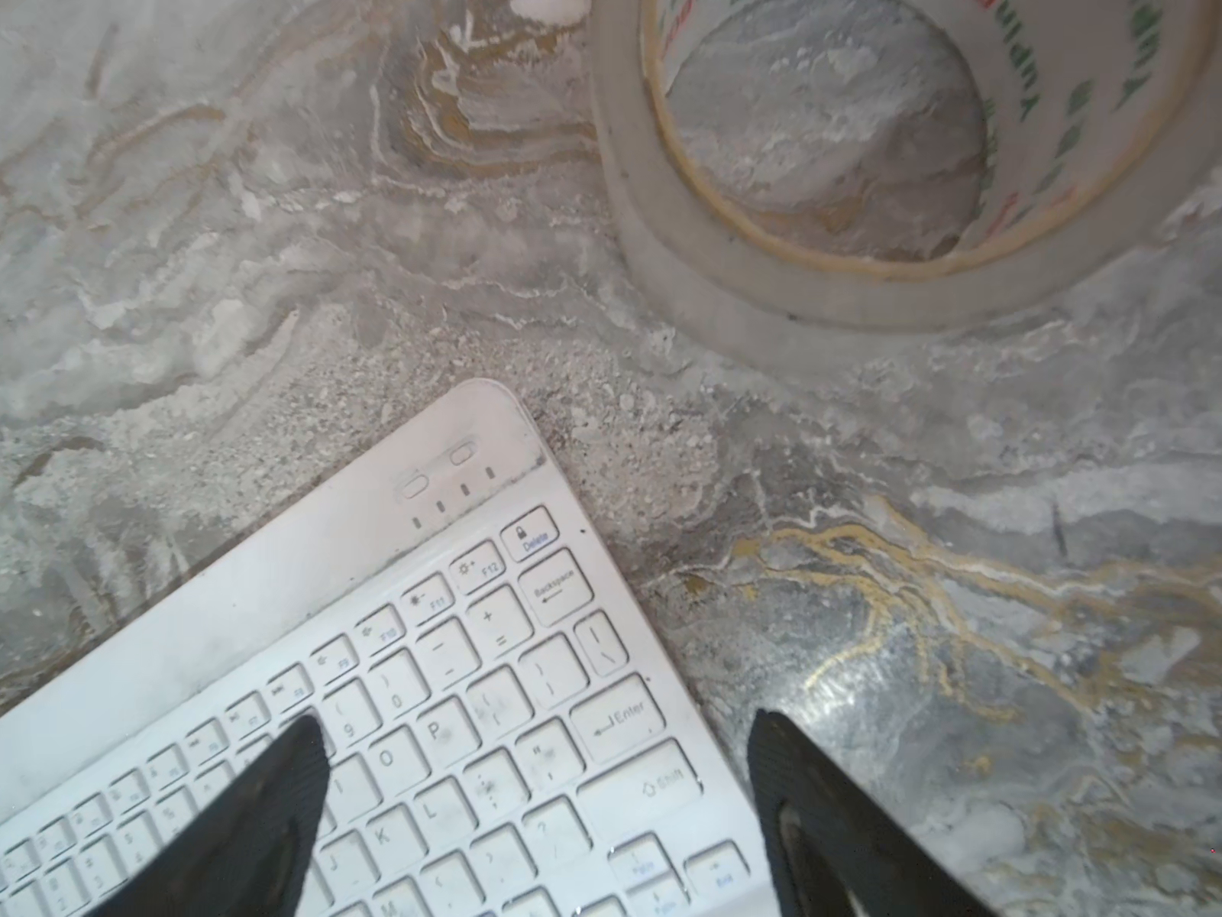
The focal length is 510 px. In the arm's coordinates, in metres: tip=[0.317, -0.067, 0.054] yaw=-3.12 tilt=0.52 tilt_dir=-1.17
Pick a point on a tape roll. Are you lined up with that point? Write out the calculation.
Tape roll: pixel (1040, 237)
Spot straight below the gripper: (581, 659)
Gap right in the picture ≈ 0.078 m
Gap up in the picture ≈ 0.081 m
Picture right, in the arm's axes = (cos(yaw), sin(yaw)) = (cos(-3.12), sin(-3.12)) = (-1.000, -0.022)
Picture up, in the arm's axes = (-sin(yaw), cos(yaw)) = (0.022, -1.000)
Move = gap right × picture right + gap up × picture up = 0.078 × (-1.000, -0.022) + 0.081 × (0.022, -1.000) = (-0.076, -0.083) m
Goal = tip + move = (0.317, -0.067) + (-0.076, -0.083) = (0.241, -0.150) m
Distance to move = √((-0.076)² + (-0.083)²) = 0.113 m
Lined up (within 0.02 m)? 0.113 ≥ 0.02, so no
